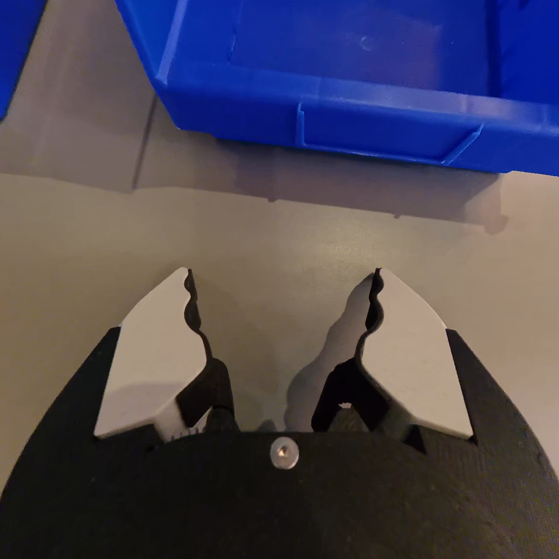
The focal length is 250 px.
Question: From the camera, how far is point x=385, y=116?
Answer: Estimated at 10.6cm.

Question: If I'm looking through this camera, how far away is point x=362, y=33?
Answer: Roughly 17.4cm from the viewpoint.

Question: Give me the depth of point x=354, y=76.
Answer: 16.7cm, roughly.

Question: Find the distance between point x=495, y=196 and the camera.
Answer: It's 15.1cm away.

Question: I want to know how far point x=326, y=54 is from the camera.
Answer: Approximately 17.1cm.

Question: How far from the camera would you say point x=158, y=320 is?
Answer: Roughly 8.9cm.

Question: What's the 3D distance point x=354, y=76 to point x=326, y=54?
Answer: 2.6cm

Question: Let me check the distance from point x=362, y=33 to point x=375, y=103.
Answer: About 12.2cm, straight-line.

